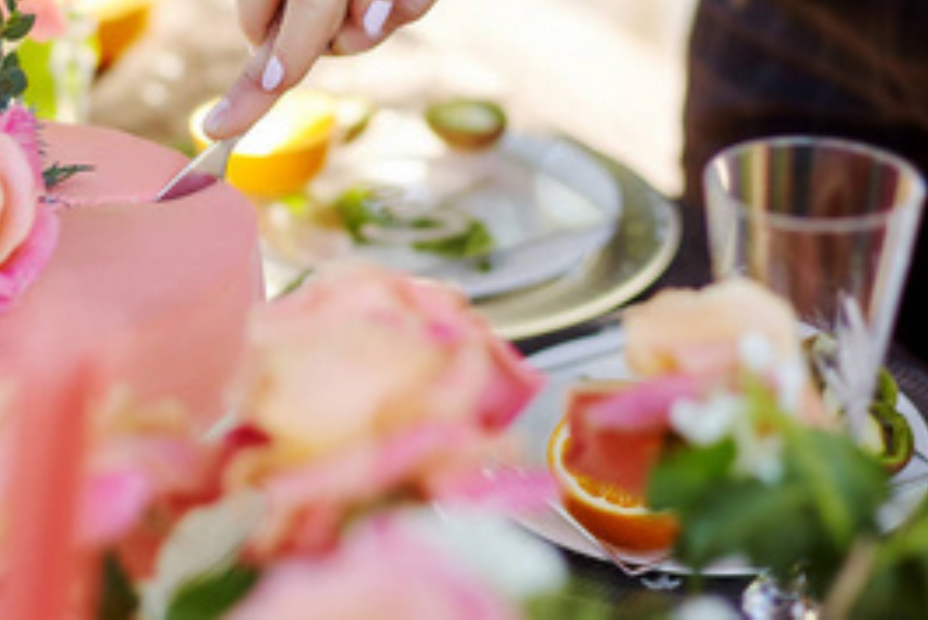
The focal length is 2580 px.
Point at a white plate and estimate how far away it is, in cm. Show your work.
Pixel: (614, 366)
Endpoints: (516, 422), (922, 492)
Size in the image = sqrt((922 - 516)^2 + (492 - 422)^2) = 412 px
Real size ≈ 16.2 cm
Depth = focal length * real size / size in the image = 2580 * 16.2 / 412 = 101.4 cm
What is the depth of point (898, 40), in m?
1.306
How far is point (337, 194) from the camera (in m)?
1.190
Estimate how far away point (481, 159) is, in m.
1.220
